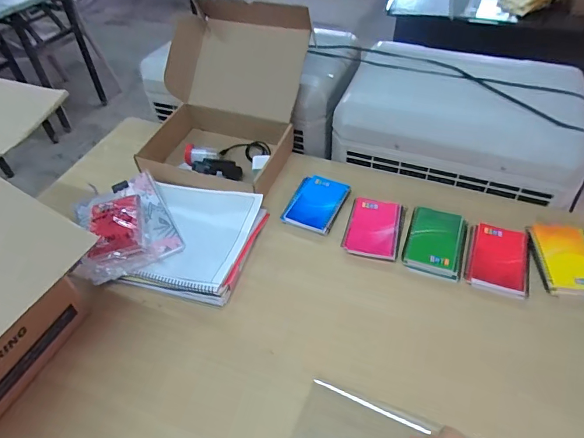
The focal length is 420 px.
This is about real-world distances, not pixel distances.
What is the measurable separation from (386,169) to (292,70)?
0.40 metres

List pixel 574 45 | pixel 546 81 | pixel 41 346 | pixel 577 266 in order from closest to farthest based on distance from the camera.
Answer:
pixel 41 346, pixel 577 266, pixel 546 81, pixel 574 45

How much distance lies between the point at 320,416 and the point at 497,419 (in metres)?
0.31

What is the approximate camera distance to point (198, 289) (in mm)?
689

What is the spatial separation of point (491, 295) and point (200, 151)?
25.63 inches

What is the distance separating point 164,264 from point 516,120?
2.394 ft

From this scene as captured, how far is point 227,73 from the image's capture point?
105.1 centimetres

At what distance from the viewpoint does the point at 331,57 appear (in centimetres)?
97.5

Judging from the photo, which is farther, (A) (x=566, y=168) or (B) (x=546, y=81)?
(B) (x=546, y=81)

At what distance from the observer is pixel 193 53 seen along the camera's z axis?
1000 millimetres

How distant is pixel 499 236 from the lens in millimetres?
758

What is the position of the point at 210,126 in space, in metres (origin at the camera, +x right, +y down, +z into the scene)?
(-0.212, -0.239, 1.077)

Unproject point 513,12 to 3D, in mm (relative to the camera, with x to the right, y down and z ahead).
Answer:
(1007, -941, 1896)

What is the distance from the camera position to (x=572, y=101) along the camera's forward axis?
86.5cm

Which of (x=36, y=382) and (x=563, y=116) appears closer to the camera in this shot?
(x=36, y=382)

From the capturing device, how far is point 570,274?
0.70 m

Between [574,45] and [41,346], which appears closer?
[41,346]

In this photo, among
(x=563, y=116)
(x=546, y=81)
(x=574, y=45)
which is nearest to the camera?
(x=563, y=116)

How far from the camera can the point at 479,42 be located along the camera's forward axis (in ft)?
7.11

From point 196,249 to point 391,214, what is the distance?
373 mm

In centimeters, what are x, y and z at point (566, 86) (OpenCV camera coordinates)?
(59.6, -28.8, 90.5)

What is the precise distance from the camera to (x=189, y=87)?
1013 mm

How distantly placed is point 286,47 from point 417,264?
2.231 feet
